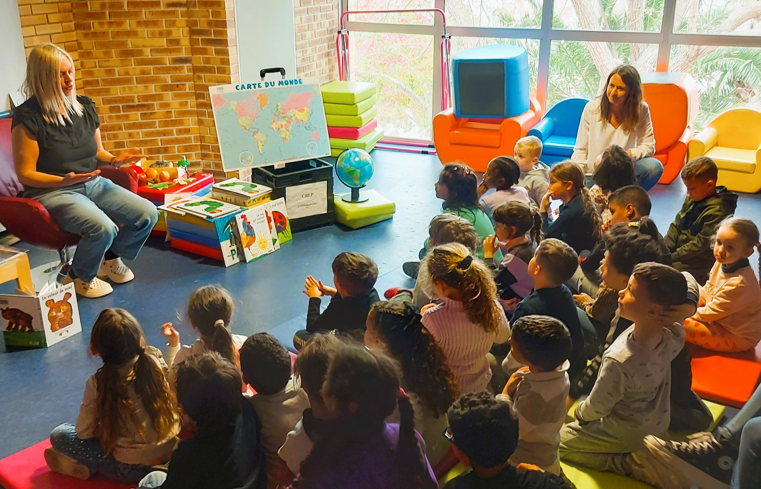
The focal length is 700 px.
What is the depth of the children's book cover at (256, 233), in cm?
466.0
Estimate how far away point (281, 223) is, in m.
4.883
